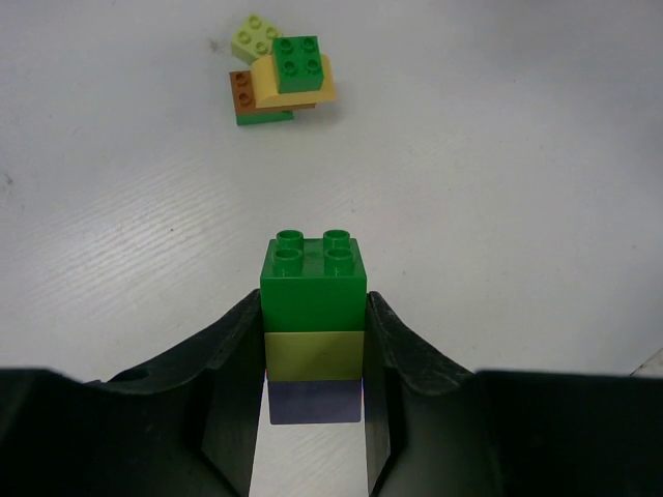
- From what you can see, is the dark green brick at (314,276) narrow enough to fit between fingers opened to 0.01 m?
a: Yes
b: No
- b
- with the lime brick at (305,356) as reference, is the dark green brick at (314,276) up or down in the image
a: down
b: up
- b
